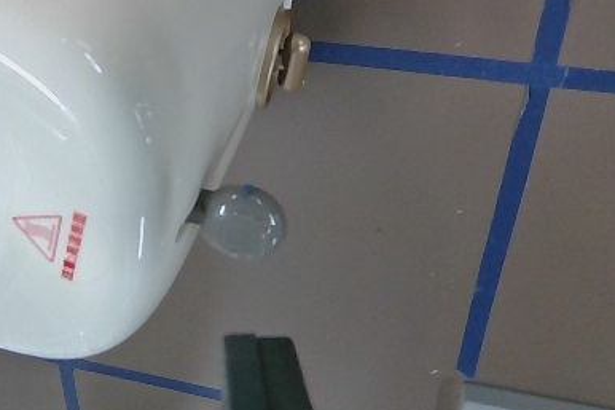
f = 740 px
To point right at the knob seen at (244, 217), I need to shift 1 mm left and 26 mm up.
